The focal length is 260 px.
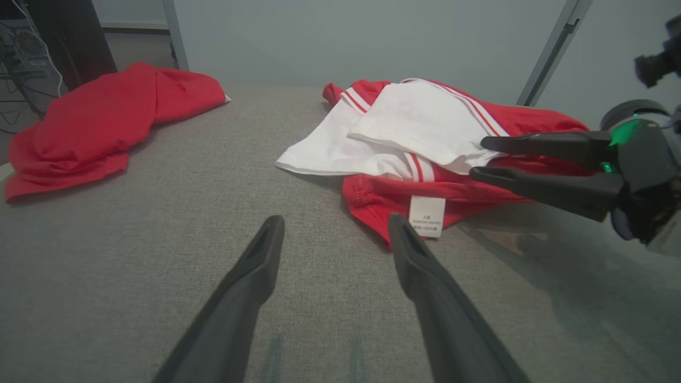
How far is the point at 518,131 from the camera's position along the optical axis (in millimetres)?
226

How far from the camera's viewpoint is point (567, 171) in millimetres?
184

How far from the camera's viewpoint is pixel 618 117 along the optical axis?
17.5 centimetres

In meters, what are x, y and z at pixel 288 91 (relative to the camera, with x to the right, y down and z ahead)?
(-0.084, -0.176, 0.406)

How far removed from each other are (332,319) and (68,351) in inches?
5.99

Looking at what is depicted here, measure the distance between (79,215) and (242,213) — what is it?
128mm

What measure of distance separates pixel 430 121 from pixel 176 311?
0.797 feet

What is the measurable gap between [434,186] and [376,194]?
44 millimetres

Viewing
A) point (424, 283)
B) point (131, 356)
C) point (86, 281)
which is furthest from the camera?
point (86, 281)

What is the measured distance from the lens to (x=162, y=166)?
0.784 feet

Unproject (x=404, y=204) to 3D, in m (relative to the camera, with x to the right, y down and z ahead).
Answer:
(0.050, 0.001, 0.208)

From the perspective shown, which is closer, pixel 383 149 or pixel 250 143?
pixel 383 149

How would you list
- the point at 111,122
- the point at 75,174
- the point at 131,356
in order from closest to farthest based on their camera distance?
the point at 131,356 → the point at 75,174 → the point at 111,122

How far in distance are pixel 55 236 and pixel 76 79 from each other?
3.741ft

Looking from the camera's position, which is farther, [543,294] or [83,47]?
[83,47]

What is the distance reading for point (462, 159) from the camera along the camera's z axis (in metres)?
0.202

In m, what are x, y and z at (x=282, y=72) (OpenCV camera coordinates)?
(-0.158, -0.351, 0.686)

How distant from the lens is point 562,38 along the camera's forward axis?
651 mm

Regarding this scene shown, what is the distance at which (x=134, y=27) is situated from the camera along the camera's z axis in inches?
80.90

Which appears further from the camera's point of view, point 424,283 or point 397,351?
point 397,351

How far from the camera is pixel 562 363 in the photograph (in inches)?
6.24

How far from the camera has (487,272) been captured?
19.1 centimetres

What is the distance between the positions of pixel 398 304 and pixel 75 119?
1.120ft
